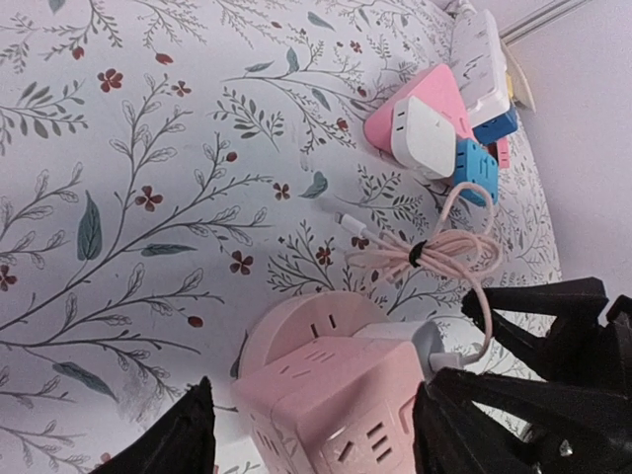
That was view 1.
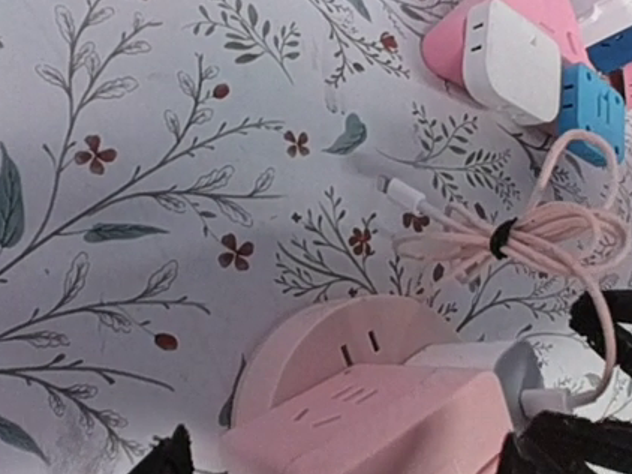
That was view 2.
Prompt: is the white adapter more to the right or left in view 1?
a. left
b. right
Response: b

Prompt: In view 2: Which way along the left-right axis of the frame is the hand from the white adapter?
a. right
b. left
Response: b

